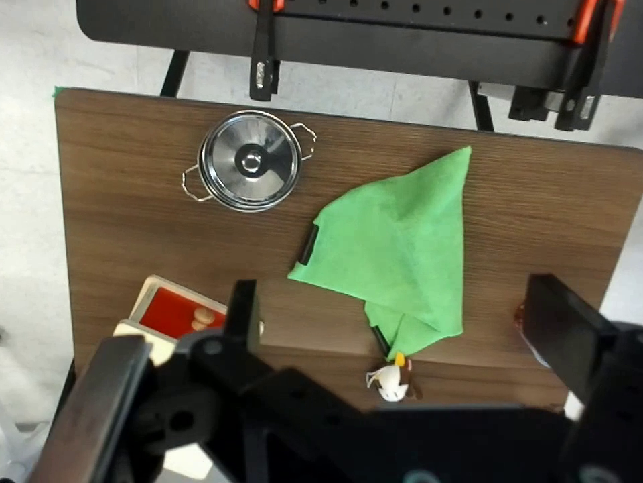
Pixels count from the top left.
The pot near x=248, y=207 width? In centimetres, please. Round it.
About 9 cm across.
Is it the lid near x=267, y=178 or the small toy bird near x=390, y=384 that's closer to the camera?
The closer one is the lid.
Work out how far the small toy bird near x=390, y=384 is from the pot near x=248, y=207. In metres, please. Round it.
I'd say 0.27 m.
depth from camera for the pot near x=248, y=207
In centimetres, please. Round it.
Its depth is about 50 cm.
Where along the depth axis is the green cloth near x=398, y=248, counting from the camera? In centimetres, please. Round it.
Looks like 51 cm.
